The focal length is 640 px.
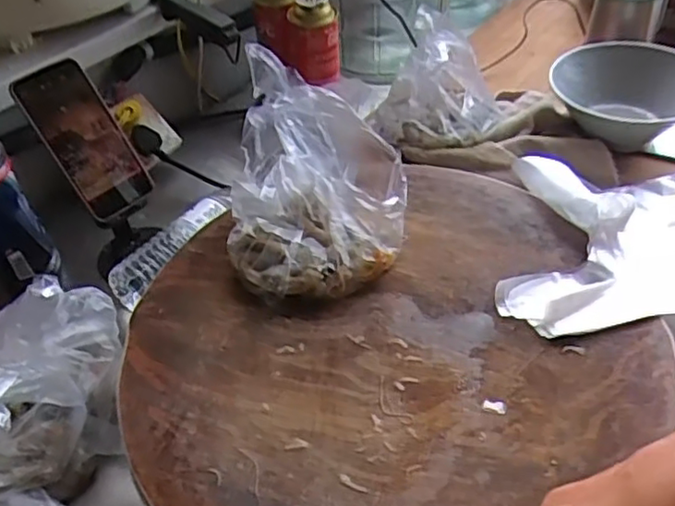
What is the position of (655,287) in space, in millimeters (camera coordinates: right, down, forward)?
(294, 32, 590)

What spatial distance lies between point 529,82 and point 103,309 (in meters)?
0.82

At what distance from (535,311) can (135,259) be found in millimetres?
403

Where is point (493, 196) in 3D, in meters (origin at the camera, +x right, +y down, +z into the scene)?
(0.166, -0.060, 0.680)

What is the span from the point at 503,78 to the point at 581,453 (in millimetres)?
709

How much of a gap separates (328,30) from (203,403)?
0.49 m

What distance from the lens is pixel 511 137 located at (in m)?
0.79

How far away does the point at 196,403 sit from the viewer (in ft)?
1.70

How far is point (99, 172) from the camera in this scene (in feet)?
2.19

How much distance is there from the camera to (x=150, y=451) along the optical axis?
0.49m

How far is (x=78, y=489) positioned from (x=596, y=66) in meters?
0.78

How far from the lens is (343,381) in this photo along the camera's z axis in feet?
1.74

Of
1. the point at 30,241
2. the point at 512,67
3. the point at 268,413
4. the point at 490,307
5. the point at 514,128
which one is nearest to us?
the point at 268,413

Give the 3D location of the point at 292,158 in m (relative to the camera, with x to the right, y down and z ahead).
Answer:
(-0.044, -0.093, 0.625)

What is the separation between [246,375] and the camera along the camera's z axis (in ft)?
1.76

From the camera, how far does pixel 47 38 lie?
29.13 inches

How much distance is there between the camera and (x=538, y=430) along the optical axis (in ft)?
1.60

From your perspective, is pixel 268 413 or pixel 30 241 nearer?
pixel 268 413

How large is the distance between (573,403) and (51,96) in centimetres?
56.2

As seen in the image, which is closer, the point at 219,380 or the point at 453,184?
the point at 219,380

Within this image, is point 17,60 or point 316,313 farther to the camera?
point 17,60

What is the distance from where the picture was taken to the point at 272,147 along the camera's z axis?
25.58 inches

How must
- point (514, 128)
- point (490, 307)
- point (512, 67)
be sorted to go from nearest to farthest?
point (490, 307), point (514, 128), point (512, 67)
